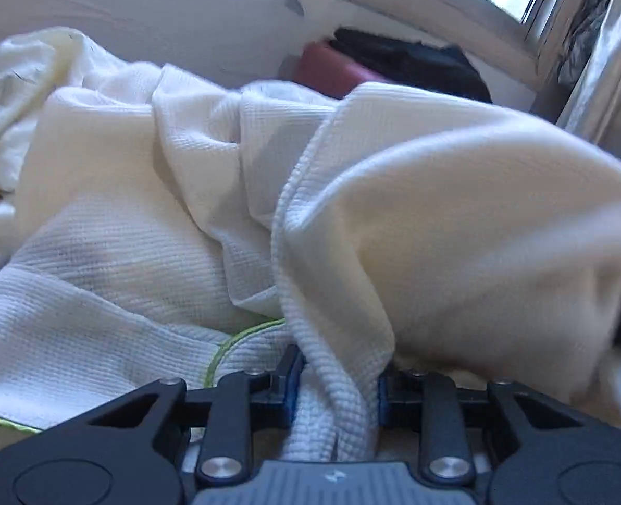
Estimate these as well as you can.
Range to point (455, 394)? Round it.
9 centimeters
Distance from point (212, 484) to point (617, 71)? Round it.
161 centimeters
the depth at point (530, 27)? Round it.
108 centimeters
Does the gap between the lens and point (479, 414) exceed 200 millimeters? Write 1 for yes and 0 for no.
0
